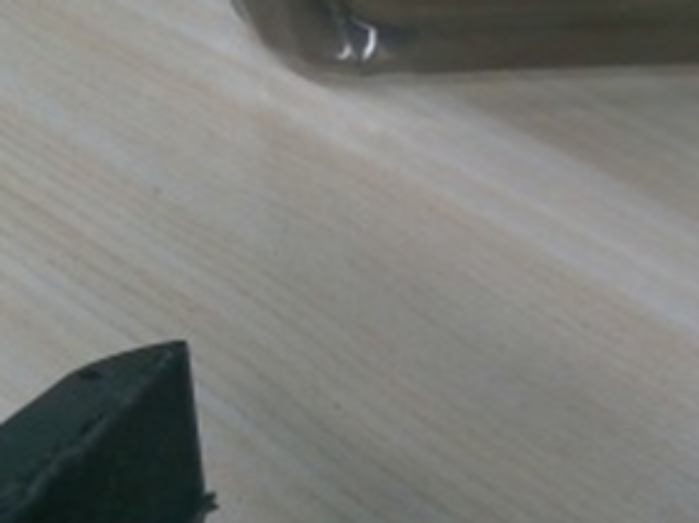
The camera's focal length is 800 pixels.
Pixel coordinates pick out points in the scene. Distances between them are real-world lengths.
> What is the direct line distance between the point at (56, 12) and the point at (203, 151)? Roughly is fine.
approximately 5 cm
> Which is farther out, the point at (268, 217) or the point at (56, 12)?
the point at (56, 12)
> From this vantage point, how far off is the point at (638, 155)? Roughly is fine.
approximately 14 cm
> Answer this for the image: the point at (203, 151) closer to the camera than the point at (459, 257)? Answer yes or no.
no
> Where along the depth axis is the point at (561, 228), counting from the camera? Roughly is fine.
approximately 13 cm
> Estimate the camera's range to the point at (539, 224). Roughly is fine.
approximately 13 cm
